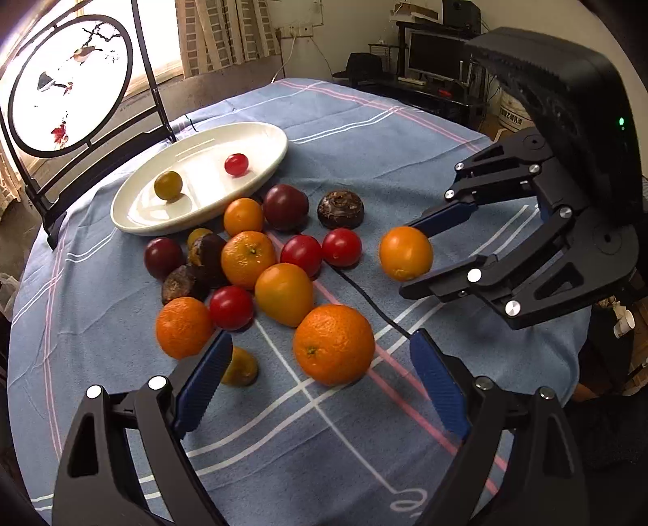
Point to a red cherry tomato, then give the depth in cm. It may not be in the frame, in which case answer 'None'.
Answer:
(x=236, y=163), 27 cm
Estimate how far from the lens the yellow-green fruit at pixel (x=167, y=184) is. Answer in cm. It may not be in the frame, in which case answer 'None'.
Answer:
Looks like 25 cm.
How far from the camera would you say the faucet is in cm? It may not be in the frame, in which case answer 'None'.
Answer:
None
Can you tell if the big orange at pixel (x=334, y=343) is more than 20 cm away from the camera? It may not be in the frame, in which case answer 'None'.
Answer:
no
Point to the white plate. It may not be in the frame, in which case answer 'None'.
Answer:
(x=210, y=178)
